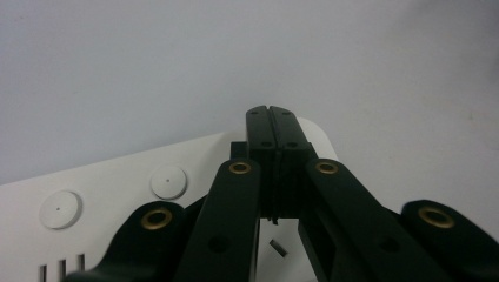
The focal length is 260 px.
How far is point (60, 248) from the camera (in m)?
0.094
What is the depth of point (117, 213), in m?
0.100
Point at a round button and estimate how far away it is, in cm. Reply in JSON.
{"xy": [61, 206], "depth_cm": 9.8}
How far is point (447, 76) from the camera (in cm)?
17.5
